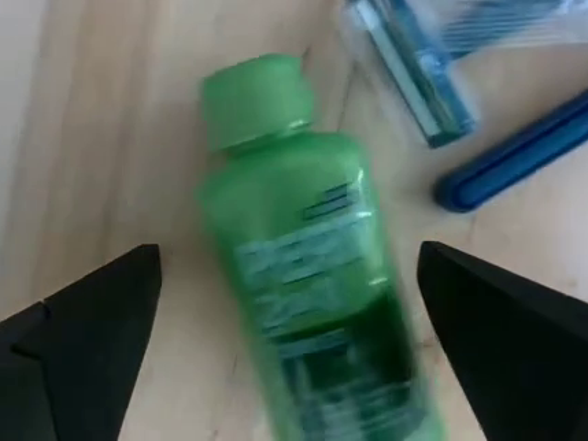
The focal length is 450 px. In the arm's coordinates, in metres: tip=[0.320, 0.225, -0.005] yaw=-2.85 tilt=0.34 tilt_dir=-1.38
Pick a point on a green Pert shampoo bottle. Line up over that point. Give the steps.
Green Pert shampoo bottle: at (291, 199)
Where the gripper would land: (299, 268)
Gap right in the picture ≈ -0.005 m
Gap up in the picture ≈ 0.018 m
Picture right, in the arm's axes = (cos(yaw), sin(yaw)) = (cos(-2.85), sin(-2.85)) = (-0.958, -0.287)
Picture up, in the arm's axes = (-sin(yaw), cos(yaw)) = (0.287, -0.958)
Move = gap right * picture right + gap up * picture up = -0.005 * (-0.958, -0.287) + 0.018 * (0.287, -0.958) = (0.010, -0.016) m
Target = tip + move = (0.320, 0.225) + (0.010, -0.016) = (0.330, 0.209) m
Length of the move = sqrt(0.010^2 + (-0.016)^2) = 0.019 m
Already lined up (within 0.02 m)? 0.019 < 0.02, so yes
